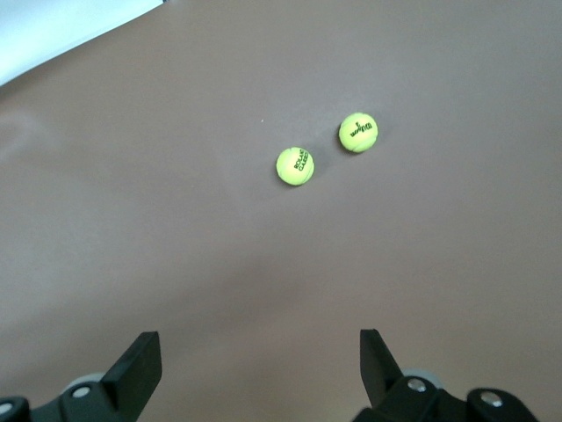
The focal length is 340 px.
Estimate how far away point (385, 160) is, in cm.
65.3
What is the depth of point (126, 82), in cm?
64.3
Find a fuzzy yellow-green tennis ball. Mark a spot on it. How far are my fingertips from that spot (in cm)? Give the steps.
Where the fingertips would meet: pixel (260, 336), depth ≈ 16.4 cm
Fuzzy yellow-green tennis ball: pixel (357, 129), depth ≈ 58.7 cm
Ahead = object depth - fingertip depth = 58.7 - 16.4 = 42.3 cm
Right of the fingertips ≈ 14.0 cm
Down from the fingertips ≈ -20.3 cm
Total distance = √(ahead² + right² + down²) = √(42.3² + 14.0² + (-20.3)²) = 49.0 cm
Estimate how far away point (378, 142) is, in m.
0.649
